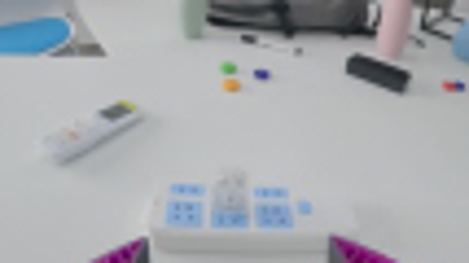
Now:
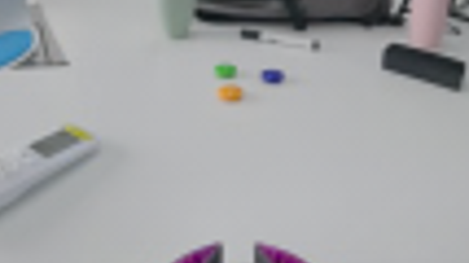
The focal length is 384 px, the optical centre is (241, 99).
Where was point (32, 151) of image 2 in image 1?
[101, 115]
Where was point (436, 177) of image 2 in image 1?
[362, 149]
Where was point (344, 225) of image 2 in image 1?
[295, 170]
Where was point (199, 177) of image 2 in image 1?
[209, 137]
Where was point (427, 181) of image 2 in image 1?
[355, 151]
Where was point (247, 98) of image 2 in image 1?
[243, 89]
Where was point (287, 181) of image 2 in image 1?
[263, 143]
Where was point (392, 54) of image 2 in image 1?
[354, 62]
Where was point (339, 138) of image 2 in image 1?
[302, 120]
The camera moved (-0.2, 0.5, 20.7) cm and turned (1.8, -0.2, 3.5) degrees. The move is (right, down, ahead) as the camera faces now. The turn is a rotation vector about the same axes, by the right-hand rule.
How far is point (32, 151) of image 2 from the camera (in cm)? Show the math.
Same point in image 1: (101, 115)
Lens distortion: too large to triangulate
Estimated depth ≈ 31.8 cm
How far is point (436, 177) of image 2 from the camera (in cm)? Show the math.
Same point in image 1: (362, 149)
Lens distortion: too large to triangulate
Estimated depth ≈ 32.8 cm
